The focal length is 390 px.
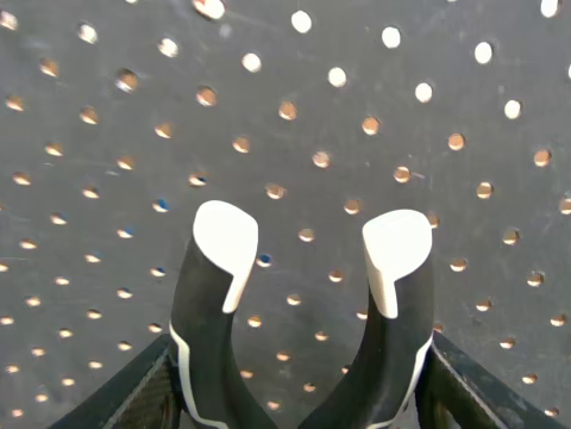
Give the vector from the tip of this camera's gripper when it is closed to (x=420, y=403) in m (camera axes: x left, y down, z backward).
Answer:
(-0.027, 0.003, 0.018)

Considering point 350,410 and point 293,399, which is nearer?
point 350,410

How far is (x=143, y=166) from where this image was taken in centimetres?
12.9

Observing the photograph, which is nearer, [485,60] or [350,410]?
[350,410]

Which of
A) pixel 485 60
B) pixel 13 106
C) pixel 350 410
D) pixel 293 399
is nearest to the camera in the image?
pixel 350 410

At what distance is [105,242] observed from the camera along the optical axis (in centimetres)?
14.1

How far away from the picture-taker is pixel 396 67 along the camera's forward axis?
111 millimetres

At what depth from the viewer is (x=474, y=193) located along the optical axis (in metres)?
0.121

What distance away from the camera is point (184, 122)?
12.3cm

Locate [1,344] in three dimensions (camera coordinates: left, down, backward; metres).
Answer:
(0.122, 0.056, -0.165)

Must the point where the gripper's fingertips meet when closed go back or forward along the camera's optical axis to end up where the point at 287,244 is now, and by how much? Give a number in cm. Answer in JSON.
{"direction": "forward", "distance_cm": 3.7}

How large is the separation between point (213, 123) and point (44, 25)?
0.059 metres

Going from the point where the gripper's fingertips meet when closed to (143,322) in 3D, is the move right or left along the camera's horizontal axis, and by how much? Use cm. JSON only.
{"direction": "left", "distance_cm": 5.7}

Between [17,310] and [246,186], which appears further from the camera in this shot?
[17,310]

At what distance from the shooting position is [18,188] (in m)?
0.138

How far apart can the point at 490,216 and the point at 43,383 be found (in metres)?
0.194

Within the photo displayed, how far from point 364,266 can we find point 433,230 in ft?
0.084

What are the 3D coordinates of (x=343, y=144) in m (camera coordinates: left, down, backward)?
(-0.018, -0.022, -0.120)

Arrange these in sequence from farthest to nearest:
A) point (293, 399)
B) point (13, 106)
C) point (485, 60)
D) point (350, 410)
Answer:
1. point (293, 399)
2. point (13, 106)
3. point (485, 60)
4. point (350, 410)

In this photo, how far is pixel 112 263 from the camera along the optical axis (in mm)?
144

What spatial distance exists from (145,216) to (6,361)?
10.3cm

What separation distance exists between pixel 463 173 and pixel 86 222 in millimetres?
129

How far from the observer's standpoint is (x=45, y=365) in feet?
0.544

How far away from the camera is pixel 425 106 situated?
11.4cm

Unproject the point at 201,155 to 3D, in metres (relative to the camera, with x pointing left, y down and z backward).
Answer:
(0.027, -0.019, -0.126)

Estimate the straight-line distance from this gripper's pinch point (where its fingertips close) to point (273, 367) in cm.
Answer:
6.0
